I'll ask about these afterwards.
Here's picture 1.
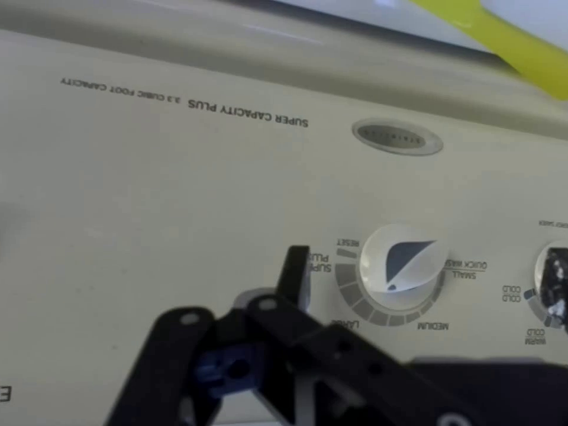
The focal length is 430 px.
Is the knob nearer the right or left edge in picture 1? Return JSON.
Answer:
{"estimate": "right"}
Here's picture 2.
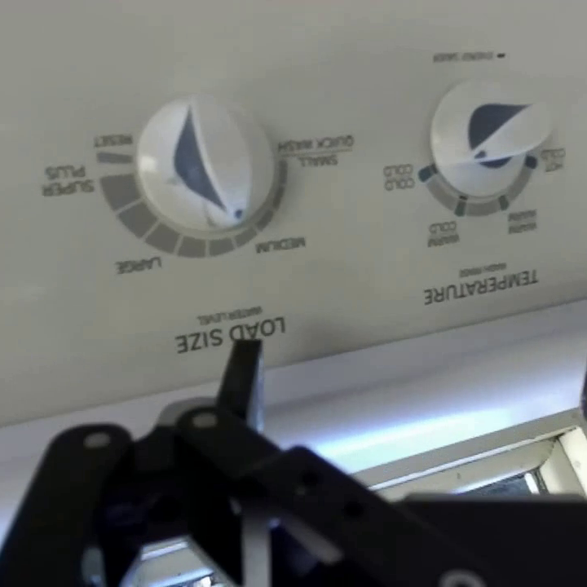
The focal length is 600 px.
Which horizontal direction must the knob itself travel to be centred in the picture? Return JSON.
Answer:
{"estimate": "right"}
